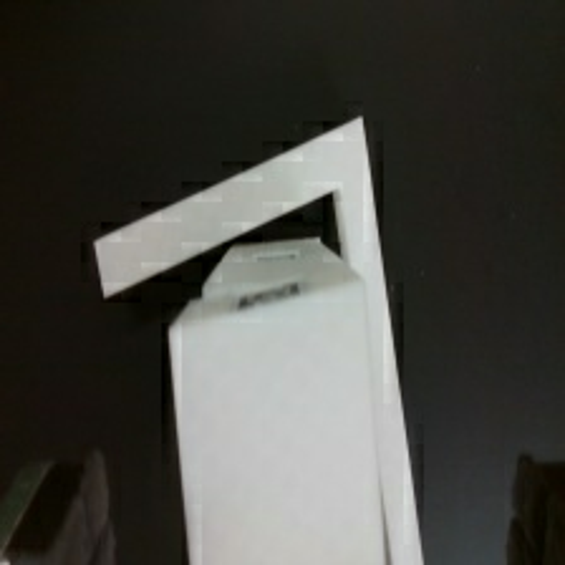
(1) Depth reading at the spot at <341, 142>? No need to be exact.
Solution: 25 cm.
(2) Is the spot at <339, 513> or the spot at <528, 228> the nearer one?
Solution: The spot at <339, 513>.
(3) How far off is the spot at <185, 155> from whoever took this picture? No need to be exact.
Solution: 27 cm.
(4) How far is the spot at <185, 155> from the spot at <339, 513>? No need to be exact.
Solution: 20 cm.
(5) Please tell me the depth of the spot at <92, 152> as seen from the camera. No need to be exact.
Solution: 27 cm.
